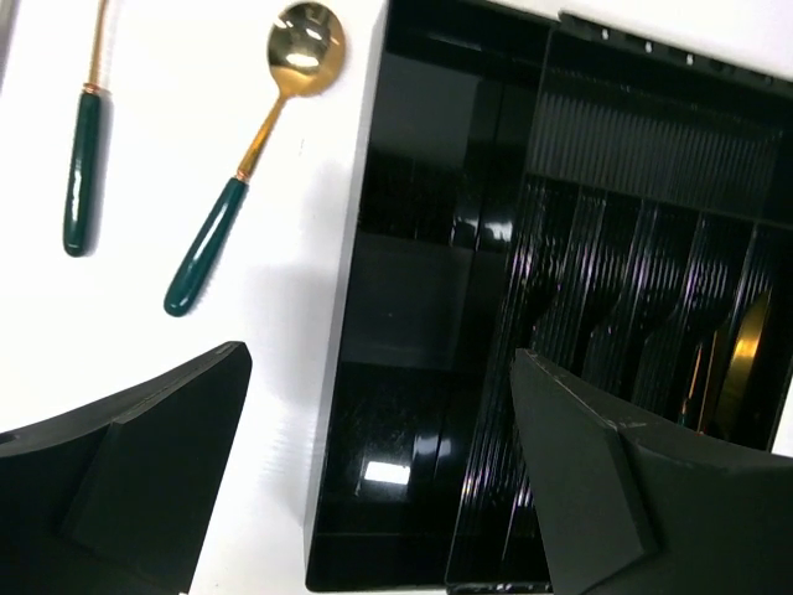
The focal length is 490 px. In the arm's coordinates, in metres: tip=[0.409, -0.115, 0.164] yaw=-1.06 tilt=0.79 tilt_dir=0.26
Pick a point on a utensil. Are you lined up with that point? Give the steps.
Utensil: pixel (306, 36)
Where the gripper would land if lowered vertically: (334, 306)
Error right in the image ≈ -0.013 m
Error up in the image ≈ 0.140 m
Image right, in the arm's axes = (cos(yaw), sin(yaw)) = (cos(-1.06), sin(-1.06)) = (0.489, -0.872)
Image up, in the arm's axes = (-sin(yaw), cos(yaw)) = (0.872, 0.489)
Move = error right * image right + error up * image up = -0.013 * (0.489, -0.872) + 0.140 * (0.872, 0.489) = (0.116, 0.080) m
New position = tip + move = (0.409, -0.115) + (0.116, 0.080) = (0.525, -0.035) m
Length of the move = sqrt(0.116^2 + 0.080^2) = 0.141 m
Lined up (within 0.02 m)? 0.141 >= 0.02, so no
